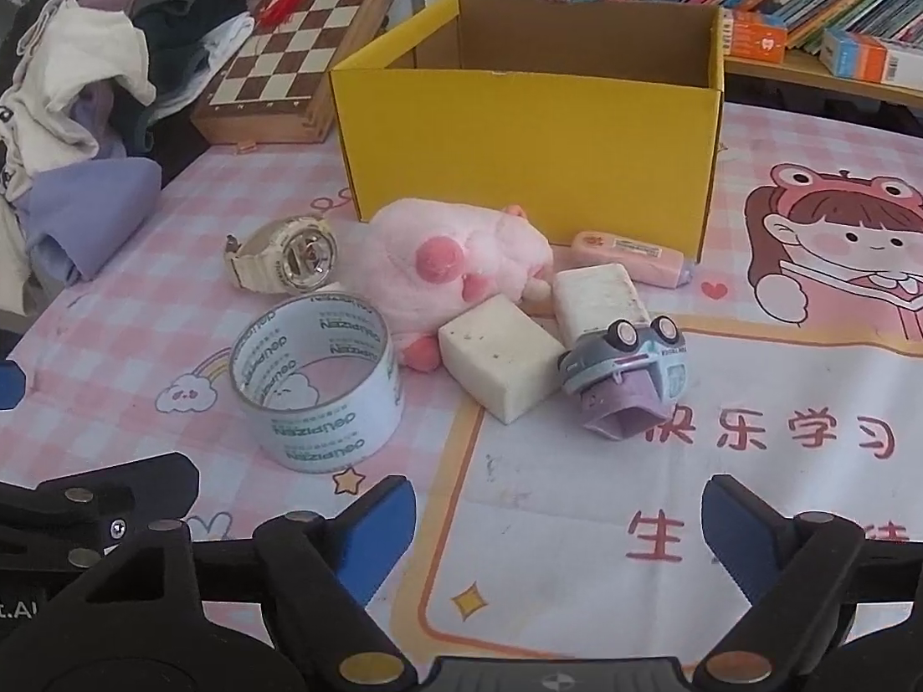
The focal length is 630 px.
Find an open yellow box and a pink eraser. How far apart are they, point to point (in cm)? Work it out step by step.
Open yellow box: at (530, 150), depth ≈ 36.1 cm
Pink eraser: at (630, 258), depth ≈ 37.1 cm
Gap across the image ≈ 8.8 cm
Depth gap = 37.1 - 36.1 = 1.0 cm
Distance = √(gap across the image² + depth gap²) = √(8.8² + 1.0²) = 8.9 cm
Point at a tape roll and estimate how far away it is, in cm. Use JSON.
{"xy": [316, 380], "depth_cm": 32.6}
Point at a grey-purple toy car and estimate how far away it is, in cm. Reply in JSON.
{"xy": [626, 371], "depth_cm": 27.2}
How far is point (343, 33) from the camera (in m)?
0.527
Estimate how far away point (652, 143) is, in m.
0.340
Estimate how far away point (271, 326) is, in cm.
30.3
